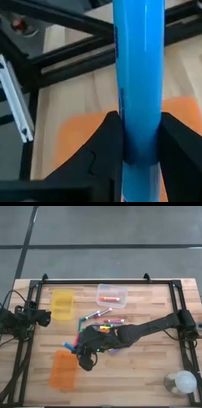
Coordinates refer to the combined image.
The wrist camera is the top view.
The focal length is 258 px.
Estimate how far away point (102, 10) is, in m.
0.583
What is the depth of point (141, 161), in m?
0.096
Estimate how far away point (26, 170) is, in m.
0.400
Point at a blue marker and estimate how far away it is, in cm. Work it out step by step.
Position in the image: (137, 61)
Edge pixels: (118, 93), (162, 93)
Apparent span = 162 - 118 = 44 px
Real span ≈ 1.6 cm
Distance = focal length · real span / apparent span = 258 · 1.6 / 44 = 9.4 cm
